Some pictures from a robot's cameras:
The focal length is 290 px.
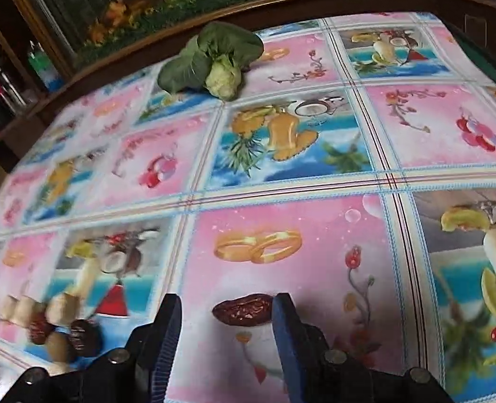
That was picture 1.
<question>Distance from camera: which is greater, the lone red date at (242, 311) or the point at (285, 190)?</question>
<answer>The point at (285, 190).</answer>
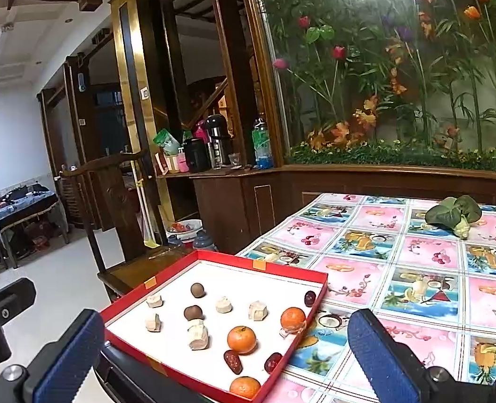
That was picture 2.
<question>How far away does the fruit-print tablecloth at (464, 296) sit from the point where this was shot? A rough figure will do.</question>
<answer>Approx. 13 inches.</answer>
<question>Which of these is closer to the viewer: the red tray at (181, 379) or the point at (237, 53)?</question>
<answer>The red tray at (181, 379).</answer>
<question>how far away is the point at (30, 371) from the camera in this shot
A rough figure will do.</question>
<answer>Approx. 2 inches.</answer>
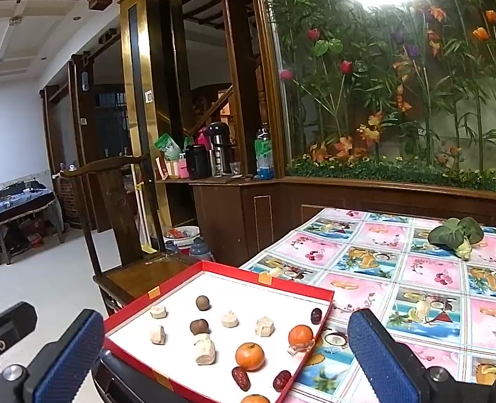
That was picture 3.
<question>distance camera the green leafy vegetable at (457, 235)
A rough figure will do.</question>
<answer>Approx. 21 inches.</answer>
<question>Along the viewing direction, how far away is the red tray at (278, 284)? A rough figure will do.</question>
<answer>Approx. 18 inches.</answer>
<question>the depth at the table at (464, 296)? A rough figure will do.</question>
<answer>Approx. 15 inches.</answer>
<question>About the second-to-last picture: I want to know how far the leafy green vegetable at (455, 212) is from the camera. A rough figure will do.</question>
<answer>Approx. 21 inches.</answer>
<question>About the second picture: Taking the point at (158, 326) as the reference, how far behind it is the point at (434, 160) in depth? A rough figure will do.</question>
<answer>Approx. 36 inches.</answer>
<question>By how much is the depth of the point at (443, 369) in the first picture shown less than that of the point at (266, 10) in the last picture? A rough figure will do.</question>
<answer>57 inches.</answer>
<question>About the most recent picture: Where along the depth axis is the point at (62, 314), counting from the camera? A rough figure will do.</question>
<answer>Approx. 63 inches.</answer>
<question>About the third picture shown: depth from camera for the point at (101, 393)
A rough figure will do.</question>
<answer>Approx. 12 inches.</answer>
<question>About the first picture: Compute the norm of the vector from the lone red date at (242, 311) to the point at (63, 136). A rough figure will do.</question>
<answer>Approx. 19 inches.</answer>
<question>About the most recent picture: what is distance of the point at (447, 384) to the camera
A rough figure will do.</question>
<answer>Approx. 2 inches.</answer>
